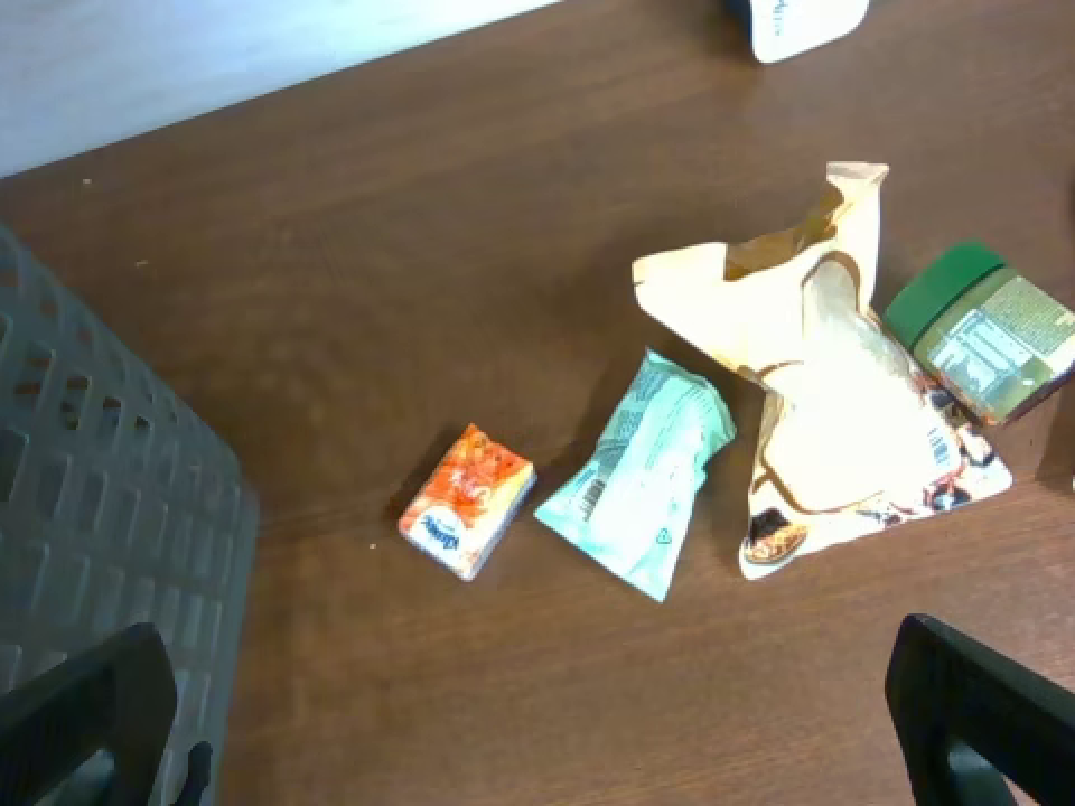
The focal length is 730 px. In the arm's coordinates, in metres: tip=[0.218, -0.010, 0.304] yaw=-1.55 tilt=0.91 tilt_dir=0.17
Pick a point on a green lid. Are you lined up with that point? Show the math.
Green lid: pixel (964, 267)
Going straight down, the gripper lands at: (646, 727)
Gap right in the image ≈ 0.181 m
Gap up in the image ≈ 0.217 m
Image right, in the arm's axes = (cos(yaw), sin(yaw)) = (cos(-1.55), sin(-1.55)) = (0.021, -1.000)
Image up, in the arm's axes = (-sin(yaw), cos(yaw)) = (1.000, 0.021)
Move = gap right × image right + gap up × image up = 0.181 × (0.021, -1.000) + 0.217 × (1.000, 0.021) = (0.221, -0.176) m
Target = tip + move = (0.218, -0.010) + (0.221, -0.176) = (0.439, -0.186) m
Length of the move = √(0.221² + (-0.176)²) = 0.283 m
Lined up (within 0.02 m)? 0.283 ≥ 0.02, so no
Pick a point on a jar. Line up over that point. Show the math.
Jar: pixel (993, 336)
Going straight down, the gripper lands at: (646, 727)
Gap right in the image ≈ 0.186 m
Gap up in the image ≈ 0.176 m
Image right, in the arm's axes = (cos(yaw), sin(yaw)) = (cos(-1.55), sin(-1.55)) = (0.021, -1.000)
Image up, in the arm's axes = (-sin(yaw), cos(yaw)) = (1.000, 0.021)
Move = gap right × image right + gap up × image up = 0.186 × (0.021, -1.000) + 0.176 × (1.000, 0.021) = (0.180, -0.182) m
Target = tip + move = (0.218, -0.010) + (0.180, -0.182) = (0.398, -0.192) m
Length of the move = √(0.180² + (-0.182)²) = 0.256 m
Lined up before moving (within 0.02 m)? 0.256 ≥ 0.02, so no
